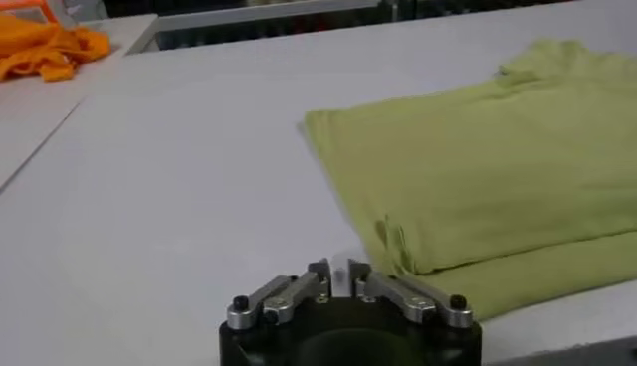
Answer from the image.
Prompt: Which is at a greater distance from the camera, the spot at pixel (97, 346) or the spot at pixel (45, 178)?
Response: spot at pixel (45, 178)

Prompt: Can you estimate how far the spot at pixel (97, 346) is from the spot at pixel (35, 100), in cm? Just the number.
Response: 45.8

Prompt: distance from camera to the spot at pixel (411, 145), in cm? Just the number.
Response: 33.2

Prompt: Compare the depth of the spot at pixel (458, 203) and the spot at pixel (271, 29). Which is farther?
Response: spot at pixel (271, 29)

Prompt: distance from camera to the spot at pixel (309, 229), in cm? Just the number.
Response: 27.2

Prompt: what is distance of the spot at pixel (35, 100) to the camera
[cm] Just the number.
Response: 48.7

